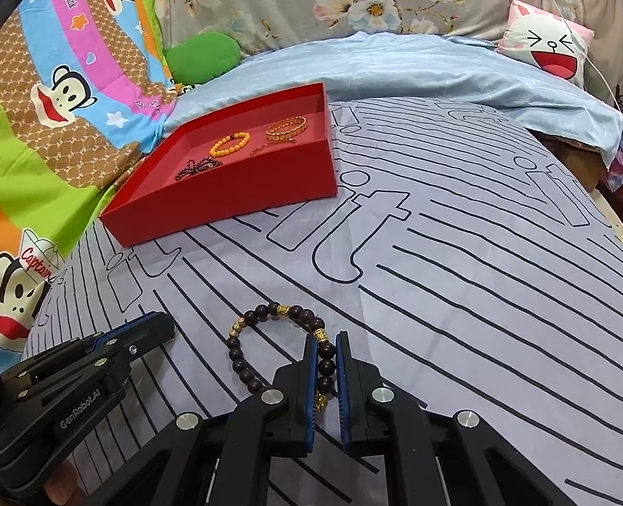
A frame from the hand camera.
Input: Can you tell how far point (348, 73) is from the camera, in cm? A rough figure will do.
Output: 44 centimeters
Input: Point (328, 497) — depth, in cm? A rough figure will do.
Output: 8 centimeters
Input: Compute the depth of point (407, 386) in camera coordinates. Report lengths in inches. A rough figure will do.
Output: 4 inches
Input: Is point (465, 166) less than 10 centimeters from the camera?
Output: nope
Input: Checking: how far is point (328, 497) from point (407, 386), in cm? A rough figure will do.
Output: 6 centimeters
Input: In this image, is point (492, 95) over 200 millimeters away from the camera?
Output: yep
